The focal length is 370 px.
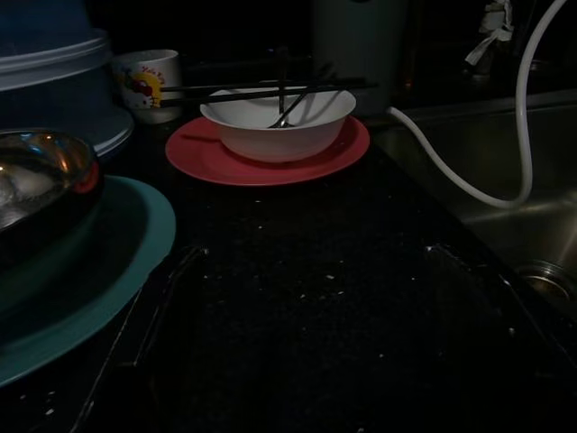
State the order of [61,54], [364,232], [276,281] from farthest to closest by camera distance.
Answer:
[61,54], [364,232], [276,281]

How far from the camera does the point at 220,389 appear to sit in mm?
183

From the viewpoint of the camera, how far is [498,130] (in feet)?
1.964

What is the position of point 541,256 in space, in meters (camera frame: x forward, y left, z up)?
(0.617, -0.418, -0.079)

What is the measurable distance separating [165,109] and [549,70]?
64.3cm

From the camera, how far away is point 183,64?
551 millimetres

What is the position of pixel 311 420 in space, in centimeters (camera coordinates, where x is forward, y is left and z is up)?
(16.9, -0.8, -9.8)

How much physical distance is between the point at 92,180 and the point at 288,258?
0.137 m

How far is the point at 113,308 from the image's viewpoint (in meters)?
0.210

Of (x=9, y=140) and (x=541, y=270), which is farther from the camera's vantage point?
(x=541, y=270)

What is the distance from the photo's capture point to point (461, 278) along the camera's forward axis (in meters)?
0.086

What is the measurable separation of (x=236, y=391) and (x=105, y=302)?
0.098 meters

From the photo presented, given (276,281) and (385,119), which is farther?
(385,119)

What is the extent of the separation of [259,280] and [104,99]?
337 mm

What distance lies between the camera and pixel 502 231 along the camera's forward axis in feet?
2.122

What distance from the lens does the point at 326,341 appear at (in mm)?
204

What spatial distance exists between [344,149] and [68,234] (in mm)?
268

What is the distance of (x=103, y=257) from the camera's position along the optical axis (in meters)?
0.257

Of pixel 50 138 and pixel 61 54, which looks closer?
pixel 50 138

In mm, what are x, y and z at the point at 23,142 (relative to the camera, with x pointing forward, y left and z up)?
(261, 195, 48)

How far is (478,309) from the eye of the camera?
7.8 cm

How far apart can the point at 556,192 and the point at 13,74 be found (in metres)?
0.825

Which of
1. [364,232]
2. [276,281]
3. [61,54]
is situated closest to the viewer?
[276,281]
